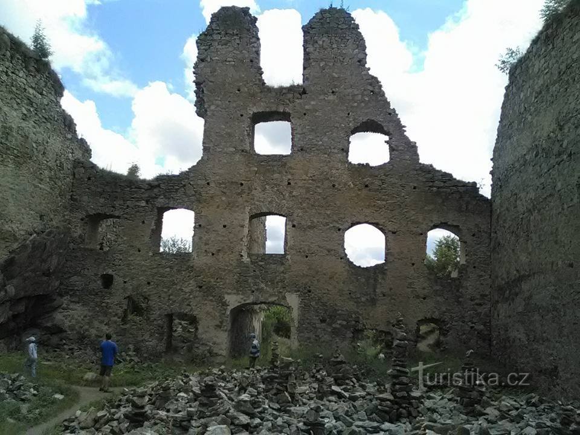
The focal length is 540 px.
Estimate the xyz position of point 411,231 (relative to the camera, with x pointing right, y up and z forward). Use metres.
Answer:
(2.83, -0.33, 12.57)

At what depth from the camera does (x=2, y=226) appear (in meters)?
10.8

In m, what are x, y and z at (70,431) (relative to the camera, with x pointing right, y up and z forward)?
(-2.83, -2.76, 6.93)

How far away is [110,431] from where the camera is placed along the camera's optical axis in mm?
6504

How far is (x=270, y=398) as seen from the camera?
7.26m

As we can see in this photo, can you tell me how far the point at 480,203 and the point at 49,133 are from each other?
33.3 ft

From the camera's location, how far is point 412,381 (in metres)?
9.13

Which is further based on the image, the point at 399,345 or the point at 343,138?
the point at 343,138

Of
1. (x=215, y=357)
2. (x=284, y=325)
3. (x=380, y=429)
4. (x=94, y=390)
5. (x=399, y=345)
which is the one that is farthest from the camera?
(x=284, y=325)

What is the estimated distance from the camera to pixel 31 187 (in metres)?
11.7

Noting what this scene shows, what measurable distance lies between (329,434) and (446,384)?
428 cm

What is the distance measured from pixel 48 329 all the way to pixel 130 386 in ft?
12.1

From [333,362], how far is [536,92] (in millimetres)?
6107

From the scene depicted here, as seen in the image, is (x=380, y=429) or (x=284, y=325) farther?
(x=284, y=325)

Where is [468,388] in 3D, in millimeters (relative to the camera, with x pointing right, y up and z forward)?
(2400, -2303, 7223)

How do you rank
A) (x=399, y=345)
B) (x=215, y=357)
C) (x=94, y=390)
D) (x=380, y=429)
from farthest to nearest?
(x=215, y=357) → (x=94, y=390) → (x=399, y=345) → (x=380, y=429)

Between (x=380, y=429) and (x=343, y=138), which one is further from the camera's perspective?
(x=343, y=138)

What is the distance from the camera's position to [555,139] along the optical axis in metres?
8.78

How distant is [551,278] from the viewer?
28.1ft

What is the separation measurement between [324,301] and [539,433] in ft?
22.5

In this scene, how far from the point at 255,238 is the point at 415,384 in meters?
7.30

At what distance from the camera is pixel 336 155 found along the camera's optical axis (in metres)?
13.1

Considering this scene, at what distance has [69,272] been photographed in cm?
1299
